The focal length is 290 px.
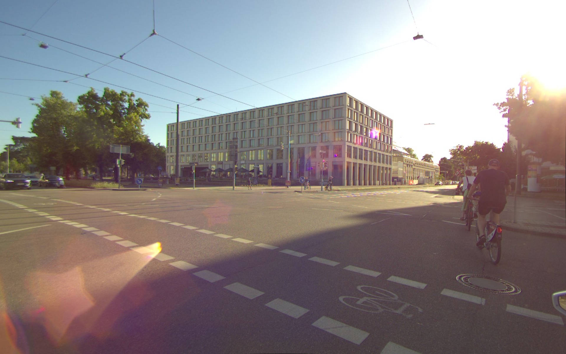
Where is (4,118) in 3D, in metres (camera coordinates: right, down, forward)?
(-23.89, -4.93, 24.68)

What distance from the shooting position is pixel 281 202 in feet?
49.8

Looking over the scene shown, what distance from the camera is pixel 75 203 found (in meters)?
12.8

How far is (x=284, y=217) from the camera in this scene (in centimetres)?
951

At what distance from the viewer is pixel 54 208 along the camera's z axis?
11.1 metres

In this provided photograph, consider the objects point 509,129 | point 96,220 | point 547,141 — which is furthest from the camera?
point 509,129

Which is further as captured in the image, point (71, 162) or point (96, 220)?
point (71, 162)

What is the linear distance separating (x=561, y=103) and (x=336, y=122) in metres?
53.8

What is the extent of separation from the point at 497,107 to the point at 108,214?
3693 cm

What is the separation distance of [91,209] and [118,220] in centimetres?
378

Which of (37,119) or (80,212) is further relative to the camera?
(37,119)

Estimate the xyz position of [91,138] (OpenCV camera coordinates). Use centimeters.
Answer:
(-3525, -703, 5279)

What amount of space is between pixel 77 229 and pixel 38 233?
734 millimetres

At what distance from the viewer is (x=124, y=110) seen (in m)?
53.0

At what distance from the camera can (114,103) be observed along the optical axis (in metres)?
51.7

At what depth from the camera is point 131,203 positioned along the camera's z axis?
13.1 meters

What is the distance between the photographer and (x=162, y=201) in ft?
48.3

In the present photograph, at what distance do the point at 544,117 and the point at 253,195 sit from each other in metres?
24.9

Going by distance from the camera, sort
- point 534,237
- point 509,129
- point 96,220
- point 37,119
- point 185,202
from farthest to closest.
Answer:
point 37,119, point 509,129, point 185,202, point 96,220, point 534,237

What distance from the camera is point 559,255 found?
5.68m

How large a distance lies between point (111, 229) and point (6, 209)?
695 centimetres

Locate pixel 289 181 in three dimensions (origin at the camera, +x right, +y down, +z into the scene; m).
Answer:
(0.90, 0.57, 61.91)

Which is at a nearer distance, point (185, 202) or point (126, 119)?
point (185, 202)
